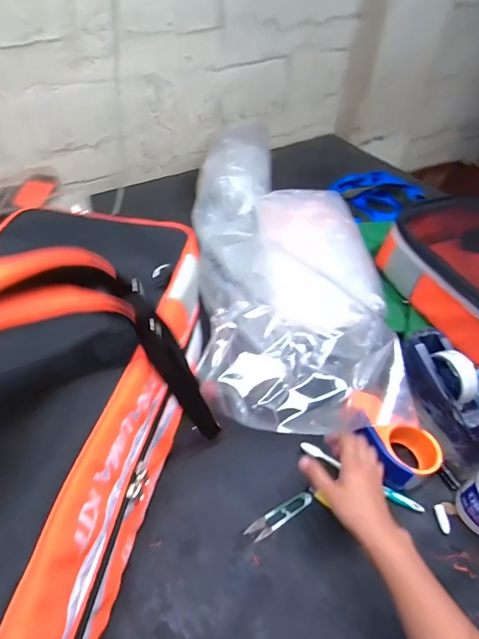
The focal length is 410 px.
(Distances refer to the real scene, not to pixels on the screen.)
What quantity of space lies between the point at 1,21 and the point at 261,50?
0.59 m

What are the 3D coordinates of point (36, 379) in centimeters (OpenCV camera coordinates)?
(-22.6, 6.7, 44.4)

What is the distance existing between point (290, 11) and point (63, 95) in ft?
1.94

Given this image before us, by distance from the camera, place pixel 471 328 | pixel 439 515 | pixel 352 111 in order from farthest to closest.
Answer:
pixel 352 111 → pixel 471 328 → pixel 439 515

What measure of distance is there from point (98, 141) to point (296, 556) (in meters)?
1.05

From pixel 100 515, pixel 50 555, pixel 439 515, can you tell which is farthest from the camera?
pixel 439 515

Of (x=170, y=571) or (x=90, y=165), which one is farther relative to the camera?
(x=90, y=165)

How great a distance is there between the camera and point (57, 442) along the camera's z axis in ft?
1.44

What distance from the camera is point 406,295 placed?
2.665ft

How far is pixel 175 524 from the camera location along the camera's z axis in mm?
521

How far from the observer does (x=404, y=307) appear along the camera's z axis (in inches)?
31.60

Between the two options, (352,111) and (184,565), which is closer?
(184,565)

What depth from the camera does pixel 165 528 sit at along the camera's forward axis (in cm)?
51.5

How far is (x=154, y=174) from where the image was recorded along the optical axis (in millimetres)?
1196

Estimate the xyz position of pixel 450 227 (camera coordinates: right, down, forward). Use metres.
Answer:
(0.519, -0.225, 1.054)

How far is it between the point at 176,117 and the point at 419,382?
0.93 meters

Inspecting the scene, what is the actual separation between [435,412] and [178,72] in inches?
39.21

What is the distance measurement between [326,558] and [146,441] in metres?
0.29

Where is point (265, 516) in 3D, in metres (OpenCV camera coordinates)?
(0.035, 0.268, 0.541)

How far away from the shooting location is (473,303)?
2.299ft

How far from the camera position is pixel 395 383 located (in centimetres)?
57.5

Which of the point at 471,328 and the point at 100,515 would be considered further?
the point at 471,328

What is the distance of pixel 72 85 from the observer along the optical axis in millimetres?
973
